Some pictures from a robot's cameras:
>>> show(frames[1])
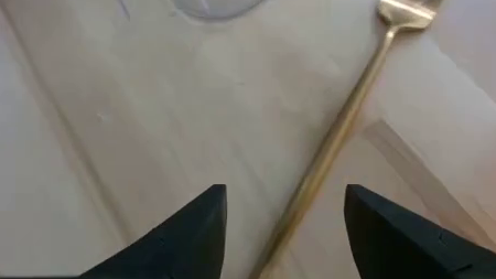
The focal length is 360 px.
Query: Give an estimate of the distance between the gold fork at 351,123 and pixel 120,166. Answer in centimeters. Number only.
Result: 10.9
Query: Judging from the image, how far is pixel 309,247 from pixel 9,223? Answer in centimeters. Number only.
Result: 13.8
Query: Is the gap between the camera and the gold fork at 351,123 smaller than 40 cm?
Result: Yes.
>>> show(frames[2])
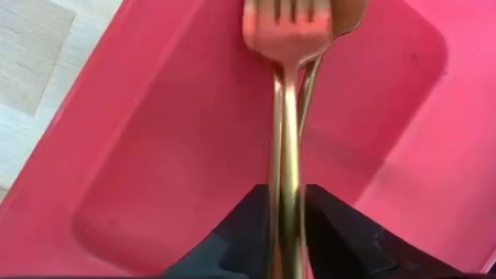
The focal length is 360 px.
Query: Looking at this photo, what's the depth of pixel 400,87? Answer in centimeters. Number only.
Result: 16.5
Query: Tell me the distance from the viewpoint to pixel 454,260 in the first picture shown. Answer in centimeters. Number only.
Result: 6.3
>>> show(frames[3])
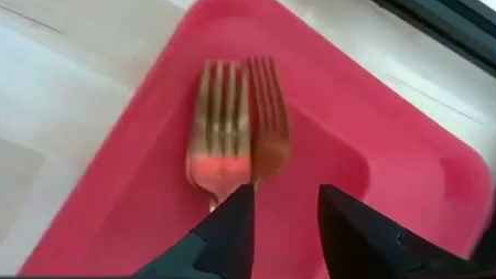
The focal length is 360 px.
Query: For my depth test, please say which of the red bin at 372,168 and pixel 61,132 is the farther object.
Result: red bin at 372,168
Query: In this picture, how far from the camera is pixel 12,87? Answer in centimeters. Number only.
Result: 16.3
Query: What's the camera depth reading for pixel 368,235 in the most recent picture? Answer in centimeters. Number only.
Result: 7.3
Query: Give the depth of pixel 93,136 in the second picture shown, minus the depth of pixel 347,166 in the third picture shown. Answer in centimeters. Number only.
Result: -4.1
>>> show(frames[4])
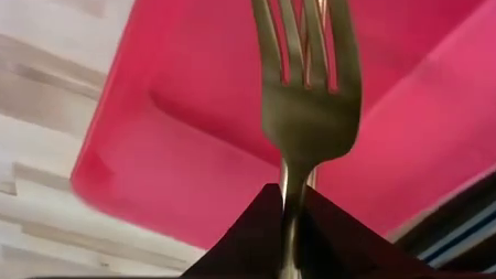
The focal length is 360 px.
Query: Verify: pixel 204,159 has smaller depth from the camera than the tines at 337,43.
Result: No.
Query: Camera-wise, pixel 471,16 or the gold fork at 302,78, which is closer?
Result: gold fork at 302,78
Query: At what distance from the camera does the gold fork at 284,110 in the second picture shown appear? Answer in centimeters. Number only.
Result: 11.9
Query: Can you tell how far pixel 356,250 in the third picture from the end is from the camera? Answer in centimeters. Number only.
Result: 6.7
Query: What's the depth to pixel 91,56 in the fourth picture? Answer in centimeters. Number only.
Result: 19.2
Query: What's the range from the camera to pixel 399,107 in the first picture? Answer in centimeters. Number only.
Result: 16.2
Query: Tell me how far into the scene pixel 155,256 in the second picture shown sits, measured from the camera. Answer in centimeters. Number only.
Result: 16.3
